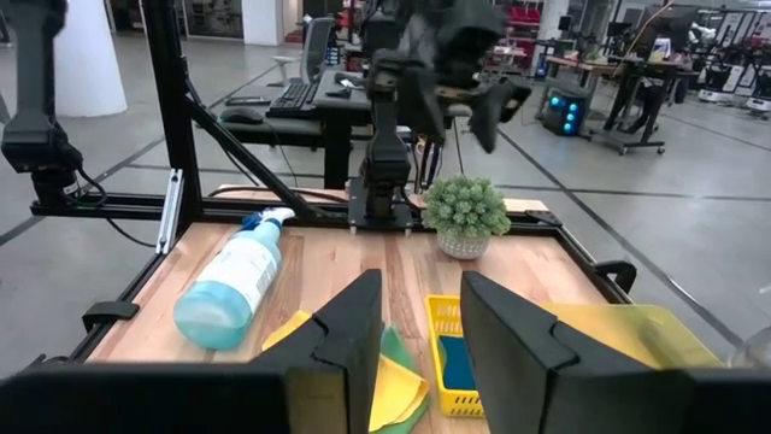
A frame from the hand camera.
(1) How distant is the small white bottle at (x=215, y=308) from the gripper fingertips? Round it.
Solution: 41 cm
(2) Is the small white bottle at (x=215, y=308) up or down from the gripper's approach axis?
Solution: down
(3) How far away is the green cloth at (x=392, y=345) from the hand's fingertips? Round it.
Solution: 41 cm
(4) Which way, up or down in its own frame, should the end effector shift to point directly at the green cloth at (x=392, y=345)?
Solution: down
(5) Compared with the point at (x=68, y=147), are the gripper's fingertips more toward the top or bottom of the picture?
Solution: bottom
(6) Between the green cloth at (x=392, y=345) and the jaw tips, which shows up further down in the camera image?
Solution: the green cloth at (x=392, y=345)
